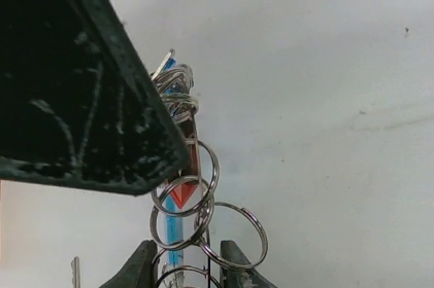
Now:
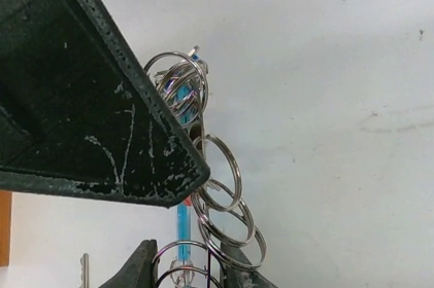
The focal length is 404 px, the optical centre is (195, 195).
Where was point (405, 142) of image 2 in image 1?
[393, 140]
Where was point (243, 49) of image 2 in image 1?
[230, 49]
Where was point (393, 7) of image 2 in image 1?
[378, 5]
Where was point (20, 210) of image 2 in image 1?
[6, 212]
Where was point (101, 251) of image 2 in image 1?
[92, 254]
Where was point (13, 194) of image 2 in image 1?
[2, 199]
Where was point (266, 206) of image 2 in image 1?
[256, 206]
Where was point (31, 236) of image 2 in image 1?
[20, 240]
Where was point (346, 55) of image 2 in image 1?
[333, 53]
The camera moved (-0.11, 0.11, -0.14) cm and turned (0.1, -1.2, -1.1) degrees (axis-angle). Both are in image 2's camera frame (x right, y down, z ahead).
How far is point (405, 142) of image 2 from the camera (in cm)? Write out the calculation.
Match in image 1: (393, 140)
Lens distortion: small
Corrected for the turn = (393, 140) rotated by (-0.1, 1.2, 1.1) degrees = (405, 144)
Disparity in y = 144 - 142 = 2 px, too small to triangulate
Depth by eye ~ 18.1 cm
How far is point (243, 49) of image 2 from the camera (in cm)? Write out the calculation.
Match in image 1: (230, 49)
Lens distortion: small
Corrected for the turn = (230, 49) rotated by (-0.1, 1.2, 1.1) degrees = (241, 50)
Disparity in x = 241 - 243 = -2 px, too small to triangulate
Depth by eye ~ 23.7 cm
